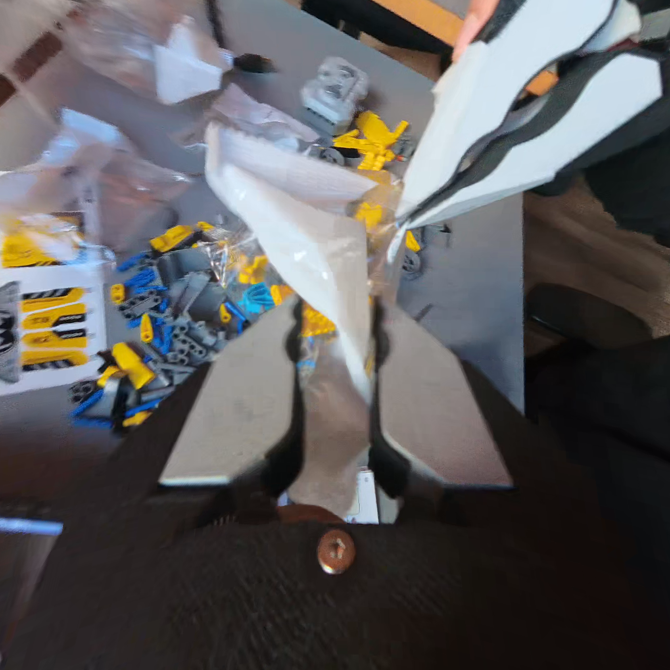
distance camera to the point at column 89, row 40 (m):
0.308
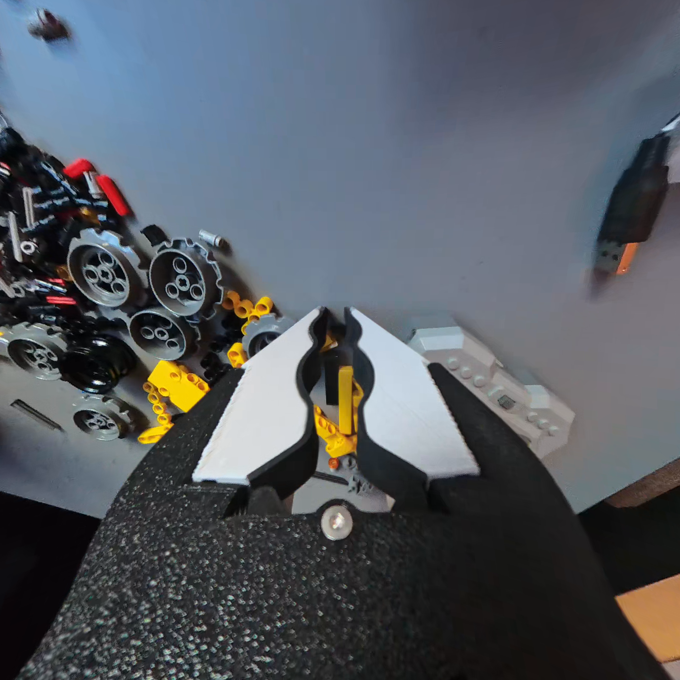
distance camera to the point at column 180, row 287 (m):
0.135
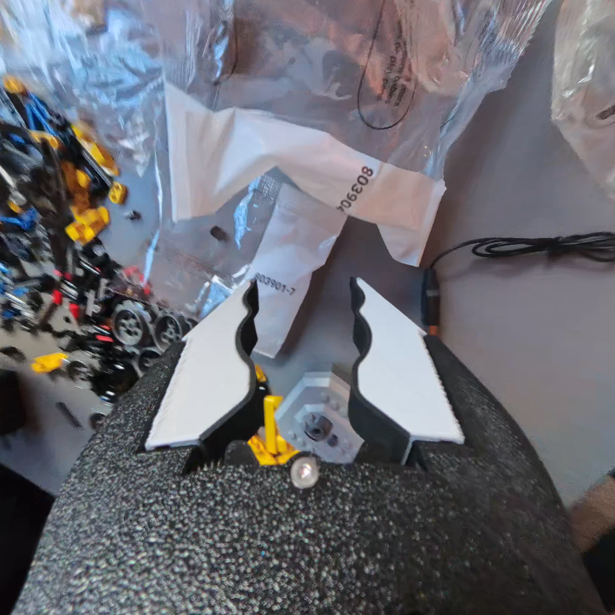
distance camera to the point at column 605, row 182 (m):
0.133
